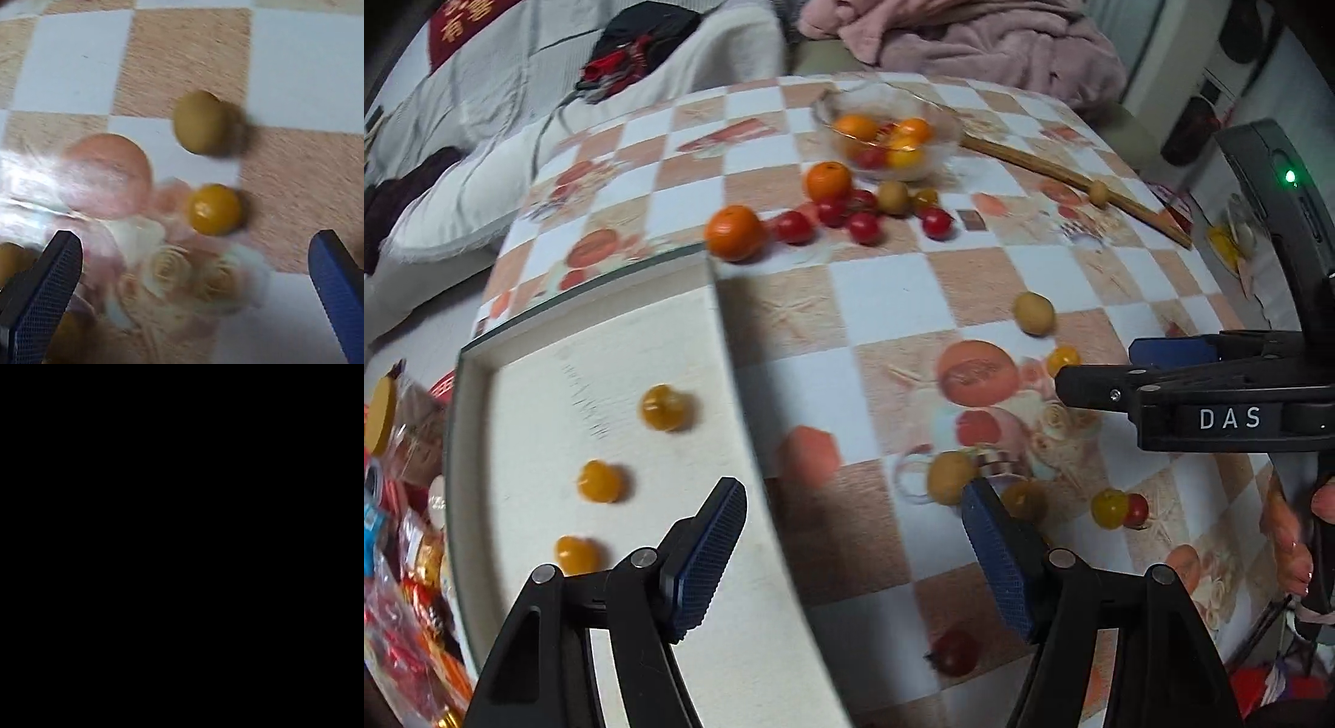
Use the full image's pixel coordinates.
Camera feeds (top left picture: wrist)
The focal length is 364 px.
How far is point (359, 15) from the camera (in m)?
0.167
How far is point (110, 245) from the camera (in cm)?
16.1
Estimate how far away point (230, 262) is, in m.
0.150
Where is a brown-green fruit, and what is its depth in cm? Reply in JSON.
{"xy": [202, 121], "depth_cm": 14.5}
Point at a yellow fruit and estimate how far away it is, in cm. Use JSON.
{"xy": [213, 210], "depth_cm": 14.2}
